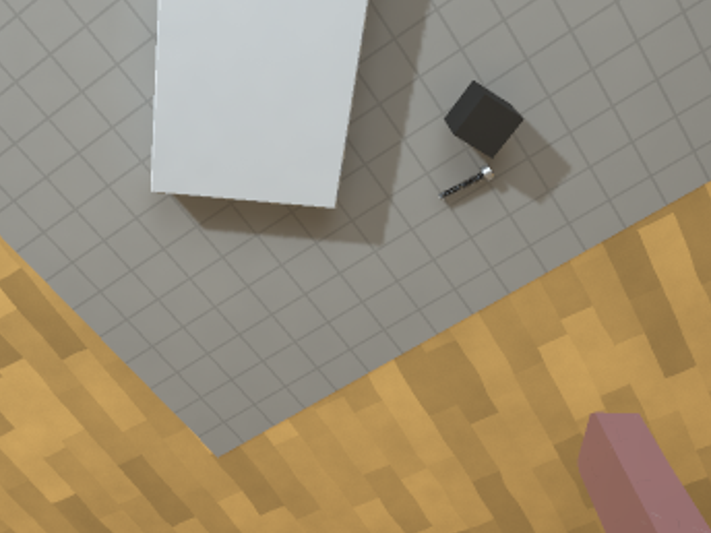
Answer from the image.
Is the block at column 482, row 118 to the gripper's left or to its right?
Right
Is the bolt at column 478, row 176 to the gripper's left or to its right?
Right
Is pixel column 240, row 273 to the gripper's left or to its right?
Left
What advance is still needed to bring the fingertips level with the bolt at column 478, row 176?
Approximately 26.2 cm
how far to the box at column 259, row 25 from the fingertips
Approximately 24.9 cm
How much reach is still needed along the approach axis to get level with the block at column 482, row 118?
Approximately 24.6 cm
